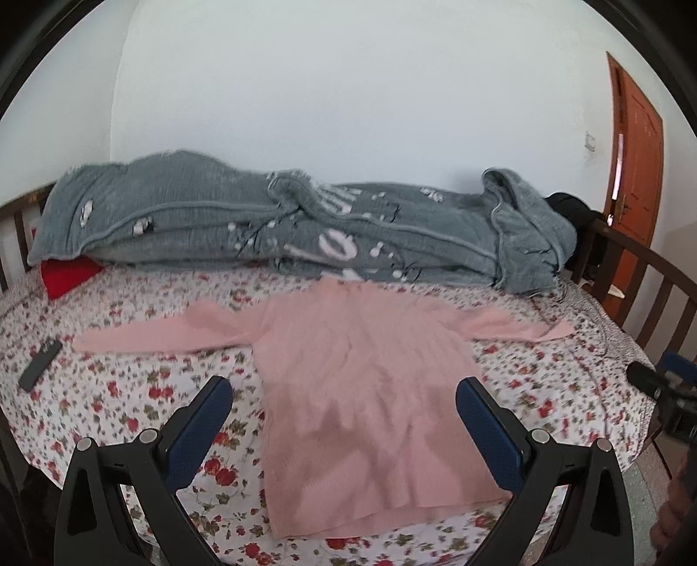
**Question:** which is deeper the point at (451, 140) or the point at (529, 227)
Return JSON.
**Answer:** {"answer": "point at (451, 140)"}

**Question:** which is deeper the grey quilt near (304, 231) or the pink sweater near (370, 392)
Return JSON.
**Answer:** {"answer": "grey quilt"}

**Question:** which is deeper the floral bed sheet near (131, 392) or the point at (204, 172)
Return JSON.
**Answer:** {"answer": "point at (204, 172)"}

